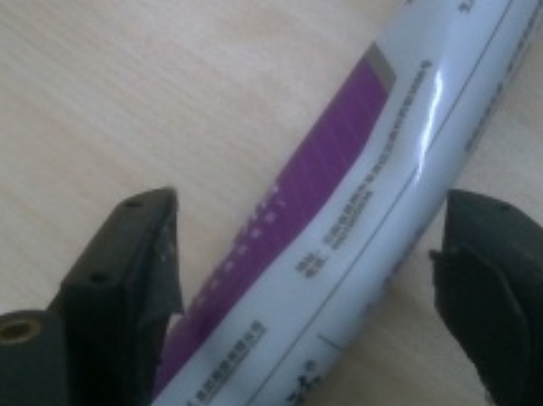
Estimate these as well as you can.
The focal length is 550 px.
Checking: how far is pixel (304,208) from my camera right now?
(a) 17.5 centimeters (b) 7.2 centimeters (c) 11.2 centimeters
(c) 11.2 centimeters
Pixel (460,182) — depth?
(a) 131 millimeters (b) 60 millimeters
(a) 131 millimeters
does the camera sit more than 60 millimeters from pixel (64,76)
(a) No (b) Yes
(b) Yes
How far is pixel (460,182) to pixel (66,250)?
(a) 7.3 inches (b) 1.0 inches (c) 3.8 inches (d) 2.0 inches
(c) 3.8 inches
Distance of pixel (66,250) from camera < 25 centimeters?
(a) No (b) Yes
(b) Yes
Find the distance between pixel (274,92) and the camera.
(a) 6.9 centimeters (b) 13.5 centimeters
(b) 13.5 centimeters
